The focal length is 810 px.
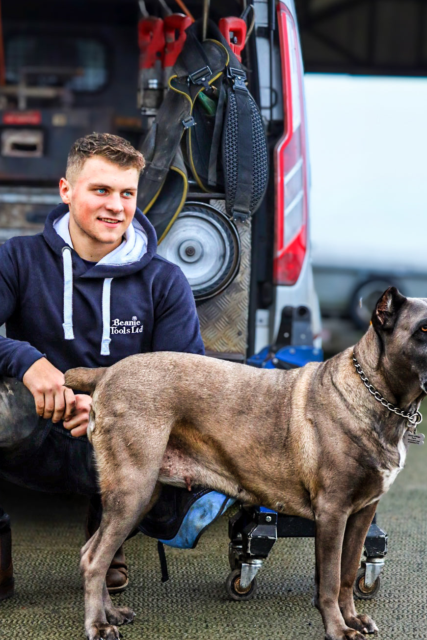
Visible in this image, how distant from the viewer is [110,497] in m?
2.46

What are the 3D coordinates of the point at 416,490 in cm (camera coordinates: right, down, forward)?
(111, 93, 438)

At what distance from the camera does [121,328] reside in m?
2.82

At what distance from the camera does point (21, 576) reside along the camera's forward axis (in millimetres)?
2928

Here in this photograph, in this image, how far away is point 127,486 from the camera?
244 cm

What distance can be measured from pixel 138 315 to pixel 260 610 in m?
1.08

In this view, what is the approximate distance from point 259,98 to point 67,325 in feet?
4.98

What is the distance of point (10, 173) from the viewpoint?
17.6ft

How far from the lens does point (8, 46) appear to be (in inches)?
231

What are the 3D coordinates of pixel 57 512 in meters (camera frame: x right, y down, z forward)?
(-0.74, 0.91, 3.83)

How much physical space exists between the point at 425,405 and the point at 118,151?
5.93m

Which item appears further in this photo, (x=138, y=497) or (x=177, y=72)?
(x=177, y=72)

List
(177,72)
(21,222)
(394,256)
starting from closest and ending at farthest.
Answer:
1. (177,72)
2. (21,222)
3. (394,256)

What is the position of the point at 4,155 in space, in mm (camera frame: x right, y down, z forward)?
(-1370, -1077, 5398)

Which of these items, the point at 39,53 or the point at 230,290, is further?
the point at 39,53

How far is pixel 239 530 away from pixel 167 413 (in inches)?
22.8

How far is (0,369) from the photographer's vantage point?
2.62 meters

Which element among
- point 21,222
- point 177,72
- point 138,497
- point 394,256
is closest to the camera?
point 138,497

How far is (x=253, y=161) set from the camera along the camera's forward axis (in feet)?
11.2

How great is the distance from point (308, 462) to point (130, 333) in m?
0.78

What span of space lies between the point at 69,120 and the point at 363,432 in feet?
12.0

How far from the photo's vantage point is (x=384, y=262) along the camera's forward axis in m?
11.5

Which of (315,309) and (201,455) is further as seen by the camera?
(315,309)
